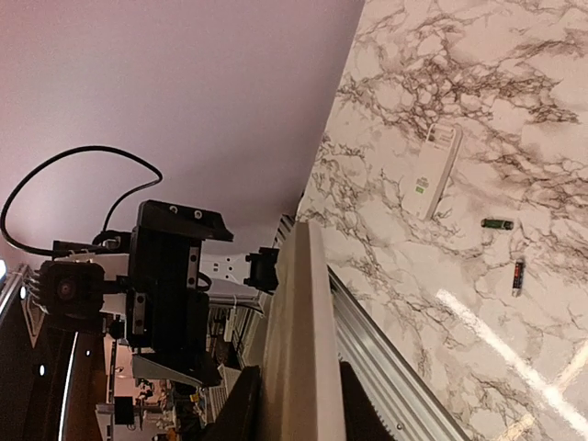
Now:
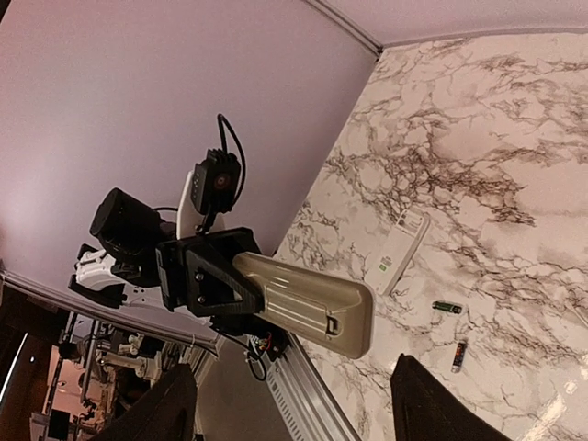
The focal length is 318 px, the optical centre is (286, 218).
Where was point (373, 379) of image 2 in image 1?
[427, 314]
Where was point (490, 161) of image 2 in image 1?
[516, 58]
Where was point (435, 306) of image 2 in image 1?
[483, 224]
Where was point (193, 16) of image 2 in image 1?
out of view
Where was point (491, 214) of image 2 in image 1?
[528, 115]
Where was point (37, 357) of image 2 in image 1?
[92, 350]
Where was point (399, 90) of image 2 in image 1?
[401, 2]
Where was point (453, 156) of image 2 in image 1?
[474, 59]
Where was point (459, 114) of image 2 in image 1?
[472, 15]
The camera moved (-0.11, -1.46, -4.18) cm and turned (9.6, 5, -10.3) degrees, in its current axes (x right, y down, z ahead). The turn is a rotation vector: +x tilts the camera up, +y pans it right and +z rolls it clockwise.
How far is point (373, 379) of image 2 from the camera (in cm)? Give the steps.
In image 1: (427, 314)
Lens distortion: too large to triangulate
Depth by eye ≈ 42.3 cm
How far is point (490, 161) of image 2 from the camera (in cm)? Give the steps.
In image 1: (516, 58)
Lens distortion: too large to triangulate
Depth by eye ≈ 38.8 cm
